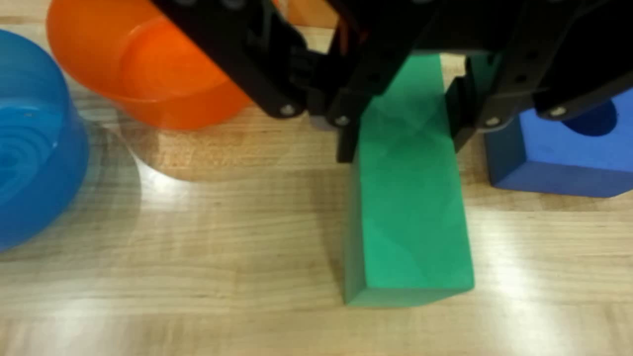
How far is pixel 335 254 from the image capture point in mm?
207

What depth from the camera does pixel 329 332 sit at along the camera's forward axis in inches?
7.59

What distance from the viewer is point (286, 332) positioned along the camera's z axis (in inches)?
7.58

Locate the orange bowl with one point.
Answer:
(183, 111)

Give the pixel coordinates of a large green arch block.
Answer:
(415, 227)

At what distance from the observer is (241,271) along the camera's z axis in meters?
0.202

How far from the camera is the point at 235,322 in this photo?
0.193 metres

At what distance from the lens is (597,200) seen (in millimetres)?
224

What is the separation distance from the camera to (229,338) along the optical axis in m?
0.190

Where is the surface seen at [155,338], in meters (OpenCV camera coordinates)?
(-0.085, 0.083, 0.190)

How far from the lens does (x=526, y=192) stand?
0.740 feet

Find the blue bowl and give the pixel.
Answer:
(46, 188)

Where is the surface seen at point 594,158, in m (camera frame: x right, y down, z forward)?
(0.145, -0.011, 0.191)

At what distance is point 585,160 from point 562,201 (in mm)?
42
